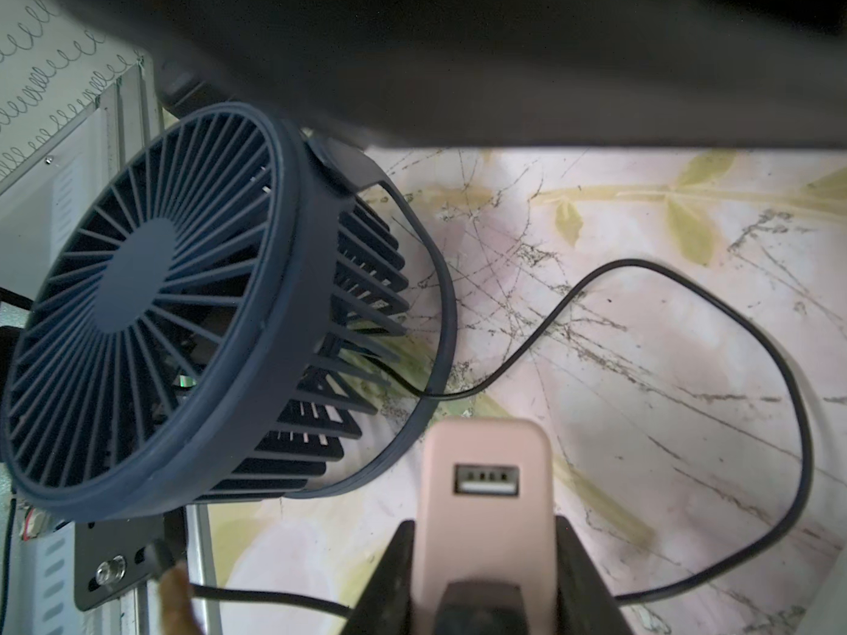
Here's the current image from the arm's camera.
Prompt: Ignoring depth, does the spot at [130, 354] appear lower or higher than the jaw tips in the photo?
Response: Higher.

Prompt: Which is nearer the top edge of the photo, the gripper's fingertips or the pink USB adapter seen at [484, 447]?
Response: The pink USB adapter seen at [484, 447].

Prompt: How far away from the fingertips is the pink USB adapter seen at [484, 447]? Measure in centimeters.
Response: 2.9 centimeters.

